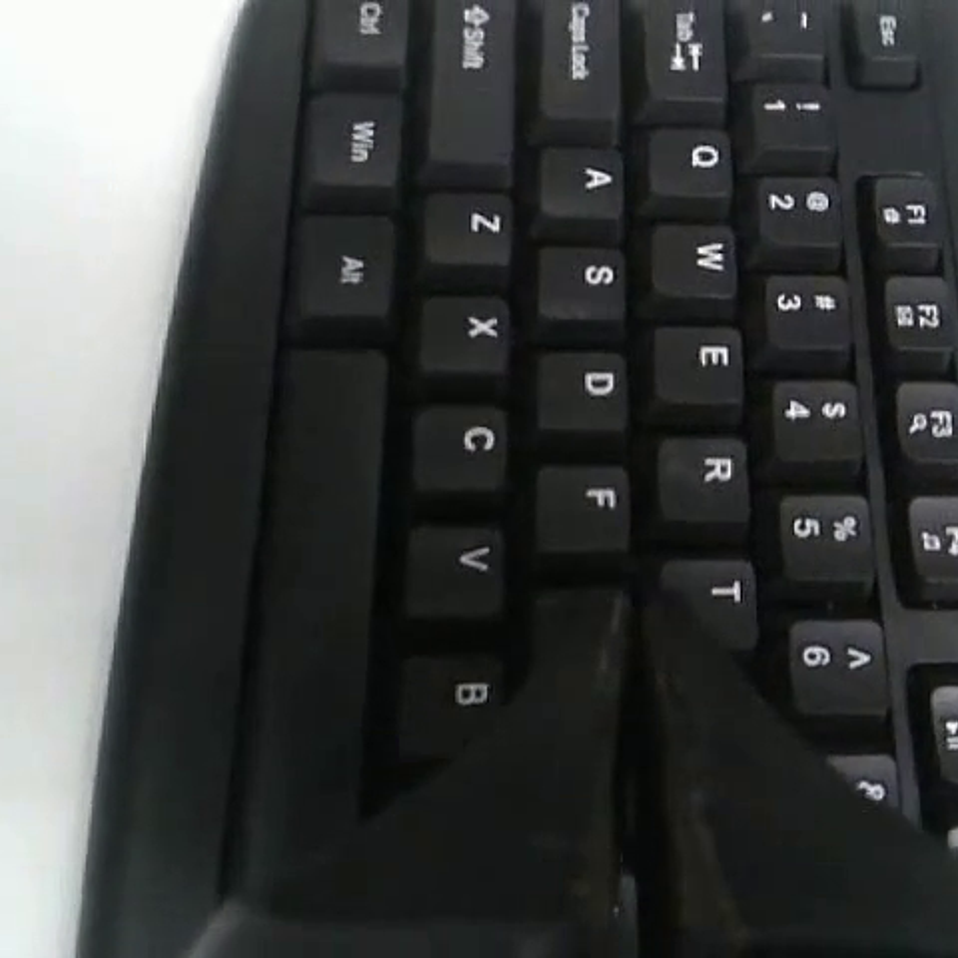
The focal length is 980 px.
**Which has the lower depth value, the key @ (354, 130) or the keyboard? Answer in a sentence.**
Out of the key @ (354, 130) and the keyboard, closest to the camera is the keyboard.

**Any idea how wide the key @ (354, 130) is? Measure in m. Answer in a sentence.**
The span of the key @ (354, 130) from edge to edge is 0.016 m.

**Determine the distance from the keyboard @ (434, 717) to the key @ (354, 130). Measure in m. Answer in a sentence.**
The direct distance between the keyboard @ (434, 717) and the key @ (354, 130) works out to 0.098 m.

